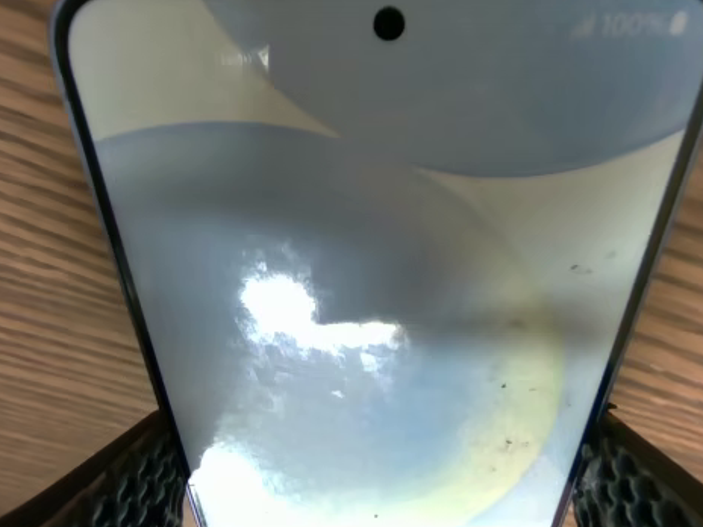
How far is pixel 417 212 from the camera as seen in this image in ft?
0.213

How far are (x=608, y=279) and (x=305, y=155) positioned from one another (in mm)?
45

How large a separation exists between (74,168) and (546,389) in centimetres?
8.3

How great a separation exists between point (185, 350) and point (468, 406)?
4.7cm

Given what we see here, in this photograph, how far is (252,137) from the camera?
0.198 ft

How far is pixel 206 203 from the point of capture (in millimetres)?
65

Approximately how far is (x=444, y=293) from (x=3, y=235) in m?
0.077

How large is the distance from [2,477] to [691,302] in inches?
6.48

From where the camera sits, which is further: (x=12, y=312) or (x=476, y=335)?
(x=12, y=312)

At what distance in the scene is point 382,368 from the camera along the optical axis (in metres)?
0.078

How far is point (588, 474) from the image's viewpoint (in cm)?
7.1

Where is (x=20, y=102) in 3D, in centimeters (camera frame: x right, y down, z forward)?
(-4.9, -2.4, 7.3)

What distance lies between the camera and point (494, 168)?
61 mm

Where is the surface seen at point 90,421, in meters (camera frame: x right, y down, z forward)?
(-0.060, 0.036, 0.113)

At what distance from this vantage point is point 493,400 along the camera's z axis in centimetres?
8.0

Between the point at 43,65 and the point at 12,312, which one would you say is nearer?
the point at 43,65

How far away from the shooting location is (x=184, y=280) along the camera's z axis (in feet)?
0.233

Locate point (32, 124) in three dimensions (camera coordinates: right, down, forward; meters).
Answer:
(-0.048, -0.021, 0.075)

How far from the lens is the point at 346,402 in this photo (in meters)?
0.082

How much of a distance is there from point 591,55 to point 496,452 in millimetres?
65

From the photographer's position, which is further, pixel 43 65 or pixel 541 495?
pixel 541 495
